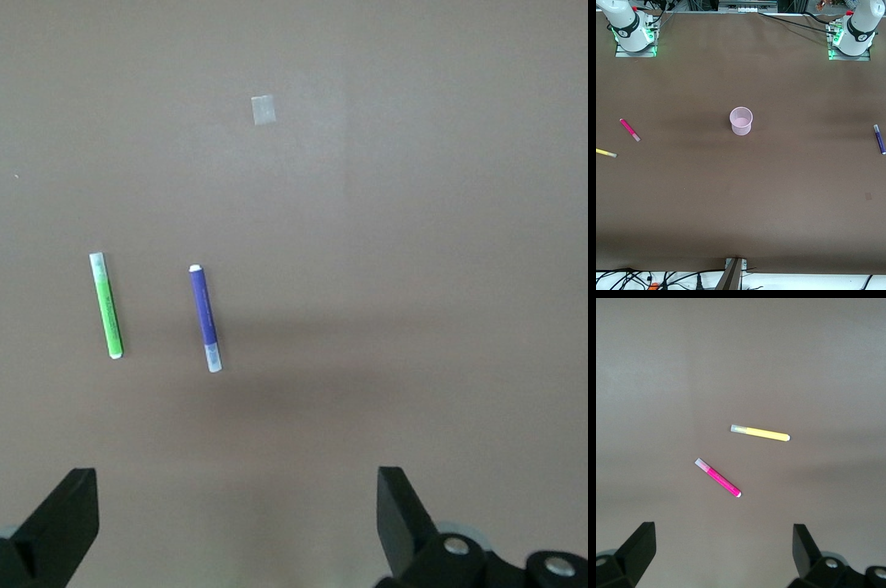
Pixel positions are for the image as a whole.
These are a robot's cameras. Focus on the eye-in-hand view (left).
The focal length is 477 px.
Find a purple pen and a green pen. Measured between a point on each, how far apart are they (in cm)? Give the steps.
Purple pen: at (203, 317), depth ≈ 57.9 cm
Green pen: at (106, 306), depth ≈ 57.9 cm
Difference across the image ≈ 12.1 cm
Depth difference = 57.9 − 57.9 = 0.0 cm
Straight-line distance = √(difference across the image² + depth difference²) = √(12.1² + 0.0²) = 12.1 cm
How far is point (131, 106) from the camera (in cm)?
54.0
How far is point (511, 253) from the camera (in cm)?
54.4
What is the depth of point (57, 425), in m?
0.62
